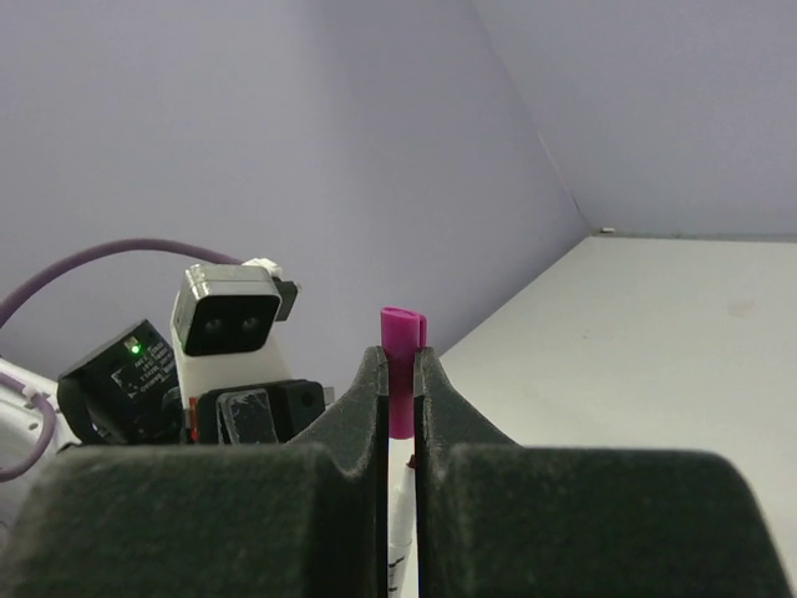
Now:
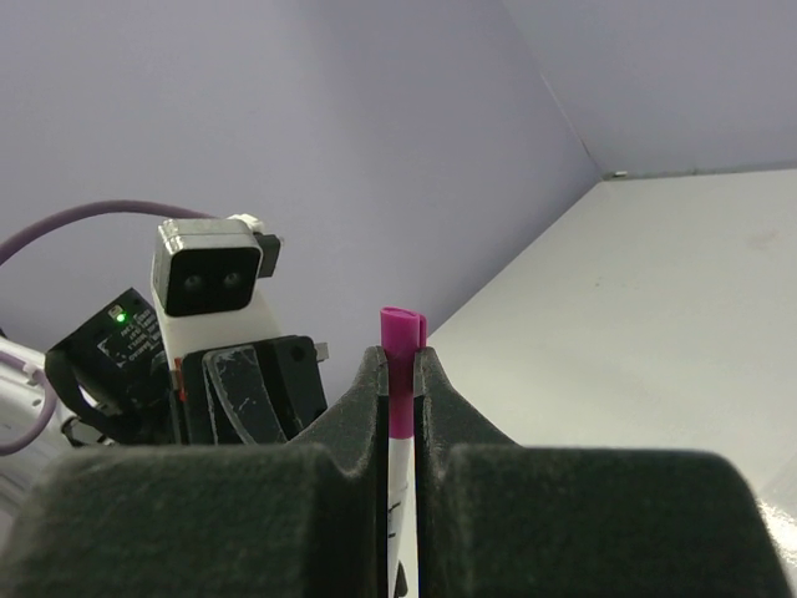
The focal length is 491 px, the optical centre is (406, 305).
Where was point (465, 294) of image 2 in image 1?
[453, 336]
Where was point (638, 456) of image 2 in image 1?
on the gripper
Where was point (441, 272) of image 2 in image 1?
[432, 313]
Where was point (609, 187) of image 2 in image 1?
[597, 242]
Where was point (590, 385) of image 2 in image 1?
[577, 436]
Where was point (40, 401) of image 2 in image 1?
[37, 425]
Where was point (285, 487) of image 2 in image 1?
on the gripper
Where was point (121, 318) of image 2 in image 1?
[136, 349]
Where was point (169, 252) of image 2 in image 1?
moved
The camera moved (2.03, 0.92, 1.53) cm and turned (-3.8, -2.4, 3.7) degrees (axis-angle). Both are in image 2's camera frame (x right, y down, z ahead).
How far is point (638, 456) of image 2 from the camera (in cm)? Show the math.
Match in image 1: it moves with the camera, so can't triangulate
Estimated depth ≈ 3.4 cm
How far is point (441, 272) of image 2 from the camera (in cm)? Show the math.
Match in image 1: (432, 313)
Lens distortion: small
Without the rotation = (432, 313) rotated by (3.8, 2.4, -3.7) degrees = (452, 278)
Shift in x = 452 − 441 = 11 px
Pixels from centre = 452 − 406 = 46 px
Depth = (focal length × move right − pixels from centre × move ahead) / shift = (491 × 2.03 − 46 × 1.53) / 11 = (996.73 − 70.38) / 11 = 926.35 / 11 = 84.2 cm
